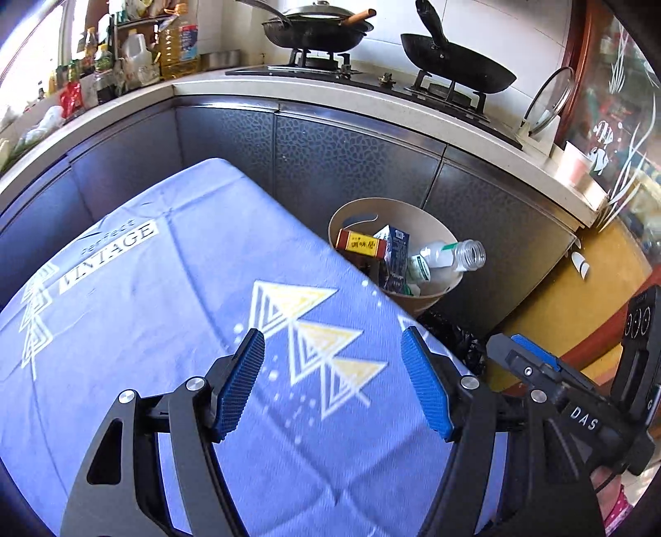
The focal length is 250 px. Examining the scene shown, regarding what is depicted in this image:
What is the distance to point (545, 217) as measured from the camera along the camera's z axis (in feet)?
1.288

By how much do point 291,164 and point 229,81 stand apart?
28.0 cm

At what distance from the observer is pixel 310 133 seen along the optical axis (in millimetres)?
506

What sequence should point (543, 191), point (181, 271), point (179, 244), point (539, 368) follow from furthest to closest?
point (543, 191) > point (179, 244) > point (181, 271) > point (539, 368)

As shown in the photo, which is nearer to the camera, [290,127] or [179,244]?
[179,244]

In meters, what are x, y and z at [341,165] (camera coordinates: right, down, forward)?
(0.022, -0.234, 0.532)

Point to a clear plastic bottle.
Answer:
[452, 254]

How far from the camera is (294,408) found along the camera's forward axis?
0.176m

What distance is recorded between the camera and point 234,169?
1.146 ft

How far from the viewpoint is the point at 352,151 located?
1.641ft

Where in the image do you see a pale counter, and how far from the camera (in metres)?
(413, 111), 0.377 metres

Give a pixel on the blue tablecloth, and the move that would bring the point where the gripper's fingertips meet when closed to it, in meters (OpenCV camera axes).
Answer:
(144, 313), offset (-0.185, 0.008, 0.069)

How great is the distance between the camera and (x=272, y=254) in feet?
0.868

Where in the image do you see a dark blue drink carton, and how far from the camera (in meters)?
(396, 256), 0.367 meters

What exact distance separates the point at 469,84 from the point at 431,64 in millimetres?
106

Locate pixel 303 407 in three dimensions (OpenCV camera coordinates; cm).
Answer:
(-2.3, 10.7, 17.8)

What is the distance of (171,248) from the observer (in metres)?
0.252

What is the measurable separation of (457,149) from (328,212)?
348 mm

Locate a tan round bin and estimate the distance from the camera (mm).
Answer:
(429,231), 434 mm

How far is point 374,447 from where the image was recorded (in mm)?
164

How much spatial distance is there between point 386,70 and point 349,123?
540mm

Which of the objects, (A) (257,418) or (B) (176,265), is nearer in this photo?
(A) (257,418)
